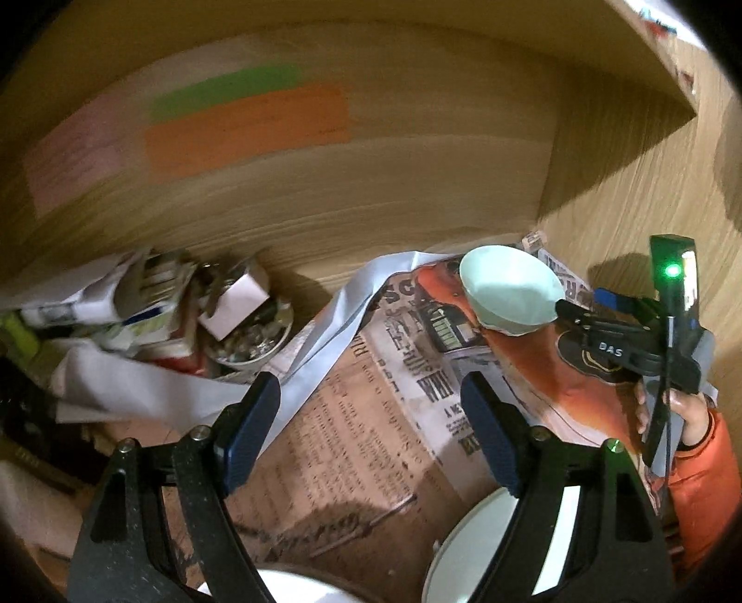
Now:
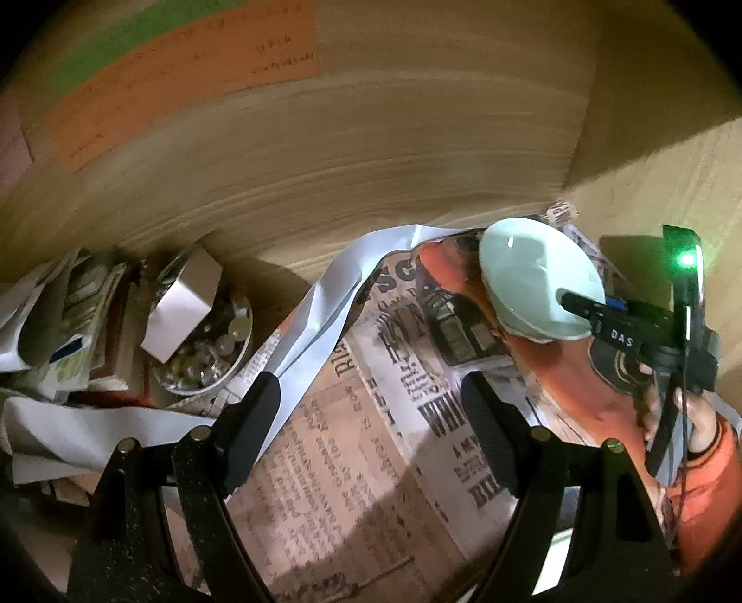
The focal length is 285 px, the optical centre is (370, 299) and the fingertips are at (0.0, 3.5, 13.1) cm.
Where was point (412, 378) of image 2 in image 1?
[412, 360]
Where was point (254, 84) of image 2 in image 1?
[303, 144]
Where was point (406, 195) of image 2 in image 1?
[409, 228]
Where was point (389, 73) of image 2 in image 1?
[397, 139]
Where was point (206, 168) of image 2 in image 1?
[266, 200]
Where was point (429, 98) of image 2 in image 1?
[425, 157]
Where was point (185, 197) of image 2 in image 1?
[245, 219]
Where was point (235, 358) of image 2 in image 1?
[278, 340]
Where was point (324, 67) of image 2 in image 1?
[352, 136]
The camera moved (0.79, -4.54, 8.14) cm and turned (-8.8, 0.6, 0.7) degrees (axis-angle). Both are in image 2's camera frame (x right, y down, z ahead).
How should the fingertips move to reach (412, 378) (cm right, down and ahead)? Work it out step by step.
Match in image 1: (412, 360)
Lens distortion: small
Without the rotation = (412, 360) rotated by (8.8, -0.6, -0.7) degrees = (409, 315)
Disparity in y = 315 - 378 = -63 px
Pixels from centre = 315 - 299 = 16 px
Depth = (focal length · move down - pixels from centre · move ahead) / disparity = (285 · (-4.54) - 16 · 8.14) / (-63) = (-1293.9 - 130.24) / (-63) = -1424.14 / (-63) = 22.6 cm
Right of the camera ≈ 3.4 cm
Down from the camera ≈ 6.5 cm
Offset = (right, down, depth) - fingertips = (3.4, 6.5, 22.6) - (0.0, 3.5, 13.1) = (3.4, 3.0, 9.5) cm
Between the fingers? no
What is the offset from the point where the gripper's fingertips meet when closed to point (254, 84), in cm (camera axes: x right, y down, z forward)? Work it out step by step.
Match in image 1: (303, 144)
Lens distortion: too large to triangulate
Depth ≈ 13.2 cm
Right of the camera ≈ -7.5 cm
Down from the camera ≈ -13.7 cm
Offset = (right, down, depth) - fingertips = (-7.5, -13.7, 13.2) - (0.0, 3.5, 13.1) = (-7.5, -17.2, 0.1) cm
Between the fingers? no
